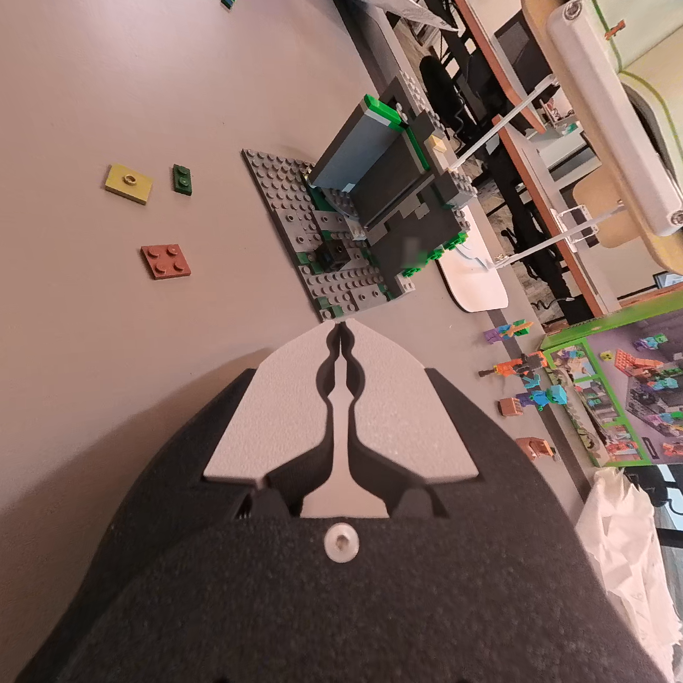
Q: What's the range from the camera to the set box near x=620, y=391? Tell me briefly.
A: The depth of the set box near x=620, y=391 is 37.6 centimetres.
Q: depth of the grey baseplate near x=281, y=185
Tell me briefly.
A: The grey baseplate near x=281, y=185 lies at roughly 20.1 centimetres from the camera.
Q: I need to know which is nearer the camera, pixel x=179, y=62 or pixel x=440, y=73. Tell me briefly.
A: Depth-wise, of pixel x=179, y=62 and pixel x=440, y=73, the nearer is pixel x=179, y=62.
